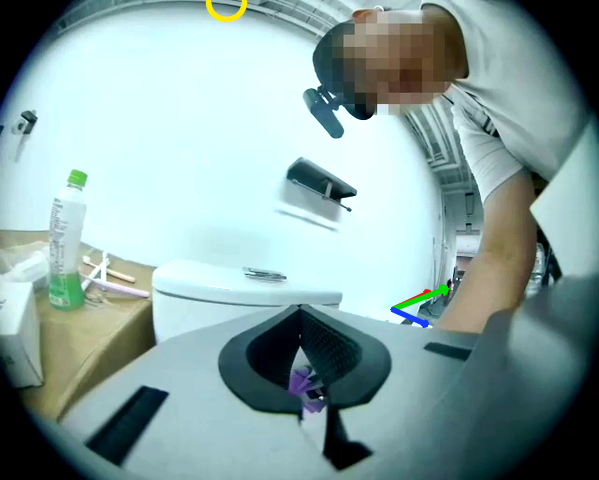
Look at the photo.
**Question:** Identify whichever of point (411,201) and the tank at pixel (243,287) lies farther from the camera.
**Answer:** Point (411,201) sits farther back.

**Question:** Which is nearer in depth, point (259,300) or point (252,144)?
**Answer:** Point (259,300), I think.

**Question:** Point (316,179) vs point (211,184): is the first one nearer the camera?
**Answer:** Nope.

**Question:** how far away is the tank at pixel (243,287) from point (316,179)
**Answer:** Approximately 18.1 inches.

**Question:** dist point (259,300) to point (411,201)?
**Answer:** Roughly 58.5 inches.

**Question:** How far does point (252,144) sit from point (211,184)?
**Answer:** 7.8 inches

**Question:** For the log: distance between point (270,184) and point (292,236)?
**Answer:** Best guess: 7.9 inches.

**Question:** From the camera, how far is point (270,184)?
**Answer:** Close to 18.2 inches.

